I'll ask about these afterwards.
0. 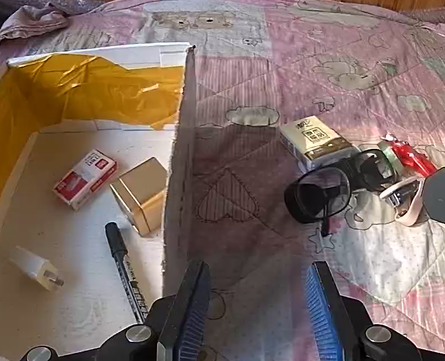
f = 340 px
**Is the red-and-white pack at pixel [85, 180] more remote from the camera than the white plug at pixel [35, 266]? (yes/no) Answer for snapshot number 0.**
yes

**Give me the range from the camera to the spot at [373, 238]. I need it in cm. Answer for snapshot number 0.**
32.0 centimetres

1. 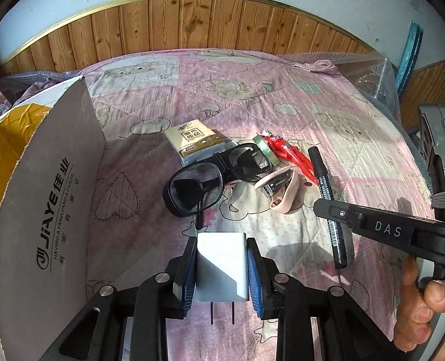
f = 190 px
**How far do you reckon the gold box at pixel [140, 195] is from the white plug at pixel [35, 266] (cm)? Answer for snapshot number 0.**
12.1 centimetres

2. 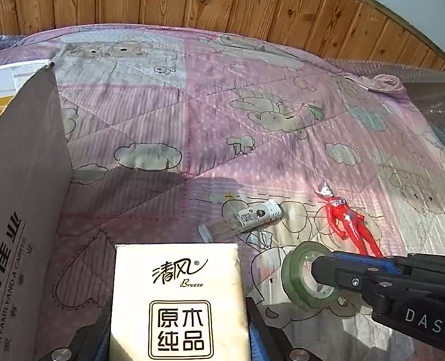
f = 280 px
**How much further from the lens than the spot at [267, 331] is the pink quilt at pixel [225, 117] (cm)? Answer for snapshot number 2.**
26.0 centimetres

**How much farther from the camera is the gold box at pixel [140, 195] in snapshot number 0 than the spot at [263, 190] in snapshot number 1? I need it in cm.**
7.0 centimetres

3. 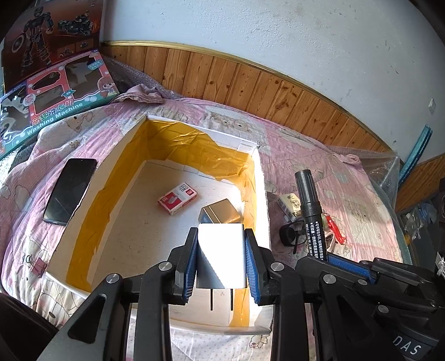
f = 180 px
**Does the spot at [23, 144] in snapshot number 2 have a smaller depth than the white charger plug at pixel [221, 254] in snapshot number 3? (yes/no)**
no

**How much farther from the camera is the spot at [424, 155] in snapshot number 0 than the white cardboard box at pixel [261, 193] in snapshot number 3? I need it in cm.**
13.9 centimetres

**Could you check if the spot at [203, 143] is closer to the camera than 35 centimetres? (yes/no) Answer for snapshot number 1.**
yes

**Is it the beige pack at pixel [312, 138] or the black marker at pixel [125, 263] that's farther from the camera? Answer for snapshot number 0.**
the beige pack

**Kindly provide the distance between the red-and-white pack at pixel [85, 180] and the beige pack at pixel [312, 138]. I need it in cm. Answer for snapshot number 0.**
25.1 centimetres

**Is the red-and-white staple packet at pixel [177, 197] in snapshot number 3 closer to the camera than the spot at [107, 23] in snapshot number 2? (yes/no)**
yes

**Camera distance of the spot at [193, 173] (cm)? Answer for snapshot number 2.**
26.8 centimetres

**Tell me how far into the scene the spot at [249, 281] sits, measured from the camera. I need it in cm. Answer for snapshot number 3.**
8.2 centimetres

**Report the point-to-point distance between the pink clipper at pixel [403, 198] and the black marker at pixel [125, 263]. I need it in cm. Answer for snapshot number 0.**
29.0 centimetres

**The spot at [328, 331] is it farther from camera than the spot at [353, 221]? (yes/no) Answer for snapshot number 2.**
no

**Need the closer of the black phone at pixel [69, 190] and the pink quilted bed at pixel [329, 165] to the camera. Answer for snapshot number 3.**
the black phone

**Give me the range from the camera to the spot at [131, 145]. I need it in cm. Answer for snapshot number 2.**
27.6 centimetres

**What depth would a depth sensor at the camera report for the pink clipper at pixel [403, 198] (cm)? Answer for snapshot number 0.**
32.5 centimetres

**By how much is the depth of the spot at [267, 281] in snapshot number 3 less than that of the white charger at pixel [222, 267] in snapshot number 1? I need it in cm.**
2.6 centimetres

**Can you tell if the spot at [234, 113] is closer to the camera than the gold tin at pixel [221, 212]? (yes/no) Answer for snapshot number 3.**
no

